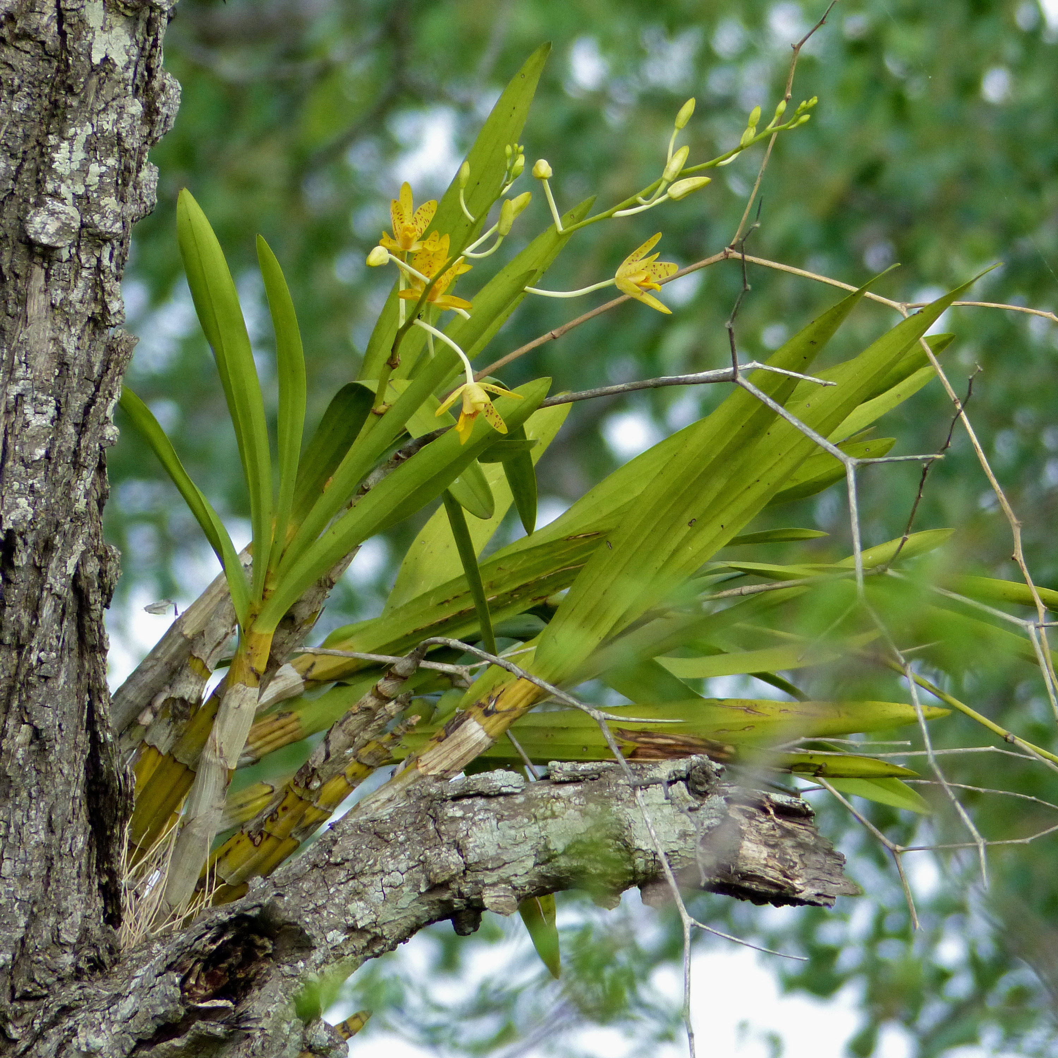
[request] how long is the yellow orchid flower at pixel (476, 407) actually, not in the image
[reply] Around 4.3 cm
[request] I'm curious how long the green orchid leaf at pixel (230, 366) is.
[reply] Around 21.6 cm
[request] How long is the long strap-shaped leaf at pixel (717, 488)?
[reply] Around 30.7 cm
